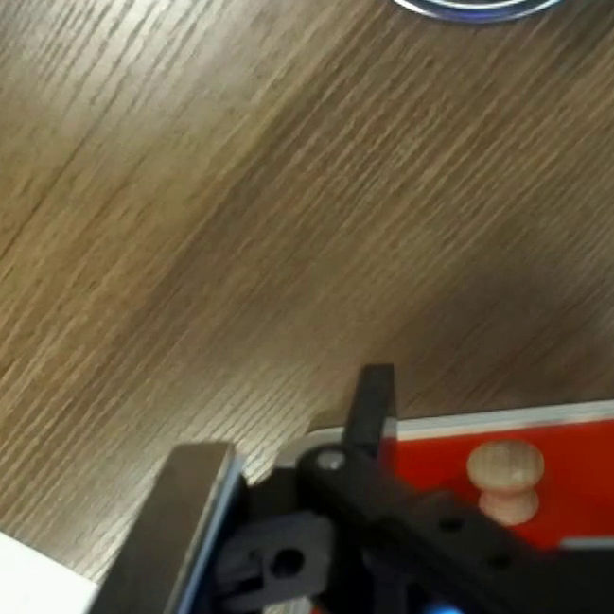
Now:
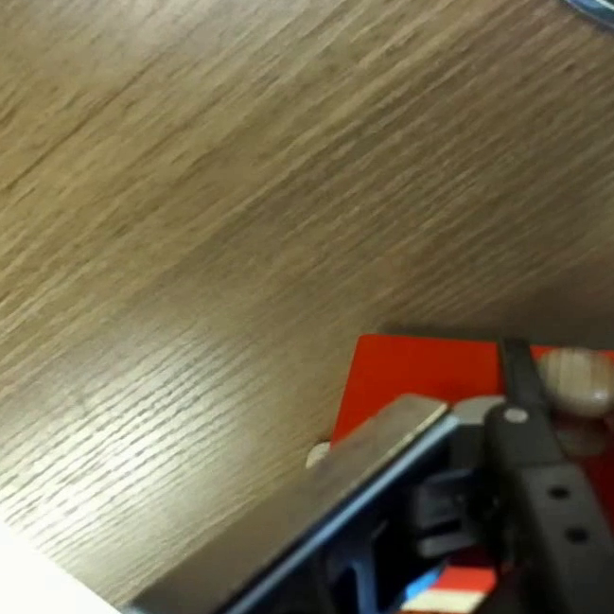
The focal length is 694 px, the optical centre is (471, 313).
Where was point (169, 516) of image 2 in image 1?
hidden
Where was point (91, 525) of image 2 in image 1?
hidden
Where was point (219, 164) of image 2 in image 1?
[159, 211]
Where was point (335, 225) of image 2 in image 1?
[268, 242]
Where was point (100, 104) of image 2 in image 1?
[50, 183]
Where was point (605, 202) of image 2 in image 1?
[494, 171]
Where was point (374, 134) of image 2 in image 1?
[280, 157]
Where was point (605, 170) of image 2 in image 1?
[486, 143]
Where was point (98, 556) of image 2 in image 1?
hidden
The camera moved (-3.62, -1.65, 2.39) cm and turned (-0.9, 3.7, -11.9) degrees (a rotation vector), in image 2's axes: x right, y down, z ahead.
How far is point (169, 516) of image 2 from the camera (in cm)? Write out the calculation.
In image 1: hidden, so can't triangulate
Depth ≈ 24.5 cm
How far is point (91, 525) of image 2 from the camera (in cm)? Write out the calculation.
In image 1: hidden, so can't triangulate
Depth ≈ 24.6 cm
